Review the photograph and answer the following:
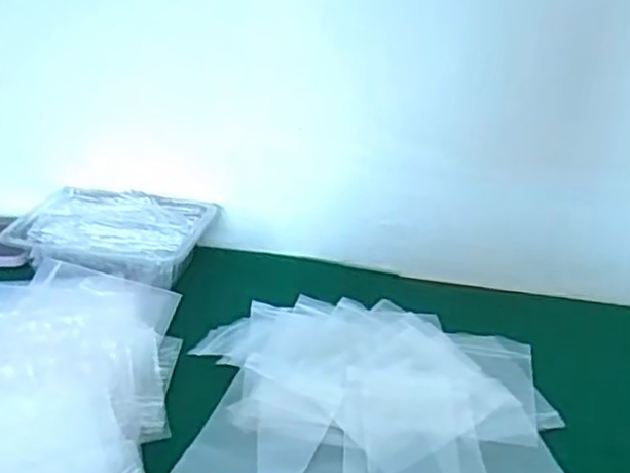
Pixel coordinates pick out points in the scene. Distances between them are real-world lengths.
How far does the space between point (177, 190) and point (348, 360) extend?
41.5 centimetres

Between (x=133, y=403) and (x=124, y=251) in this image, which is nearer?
(x=133, y=403)

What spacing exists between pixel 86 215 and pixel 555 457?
465 millimetres

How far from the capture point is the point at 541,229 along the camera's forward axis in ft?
2.51

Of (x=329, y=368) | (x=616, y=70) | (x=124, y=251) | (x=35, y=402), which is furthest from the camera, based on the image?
(x=616, y=70)

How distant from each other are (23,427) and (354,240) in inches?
16.00

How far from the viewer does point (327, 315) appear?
634 mm

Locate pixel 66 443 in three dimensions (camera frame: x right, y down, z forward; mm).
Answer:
(-156, 130, 472)

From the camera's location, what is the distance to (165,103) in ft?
3.10

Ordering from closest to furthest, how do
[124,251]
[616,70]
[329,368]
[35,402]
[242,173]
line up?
[35,402]
[329,368]
[124,251]
[616,70]
[242,173]

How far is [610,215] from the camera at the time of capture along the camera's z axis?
743mm

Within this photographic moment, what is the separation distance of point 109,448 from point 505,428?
27.9 centimetres

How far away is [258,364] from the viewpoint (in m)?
0.58

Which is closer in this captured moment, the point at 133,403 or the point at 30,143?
the point at 133,403

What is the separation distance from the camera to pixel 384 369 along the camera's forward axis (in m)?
0.60

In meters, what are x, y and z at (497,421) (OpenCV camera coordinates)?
(0.134, 0.136, 0.554)

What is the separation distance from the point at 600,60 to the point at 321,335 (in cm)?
40.7

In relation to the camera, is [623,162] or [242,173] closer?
[623,162]

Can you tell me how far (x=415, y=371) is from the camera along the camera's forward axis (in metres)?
0.60

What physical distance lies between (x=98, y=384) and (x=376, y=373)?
0.703 ft

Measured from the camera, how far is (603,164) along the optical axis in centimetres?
75.2

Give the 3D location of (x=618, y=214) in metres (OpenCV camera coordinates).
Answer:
(0.297, -0.022, 0.741)

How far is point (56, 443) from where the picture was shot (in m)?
0.47
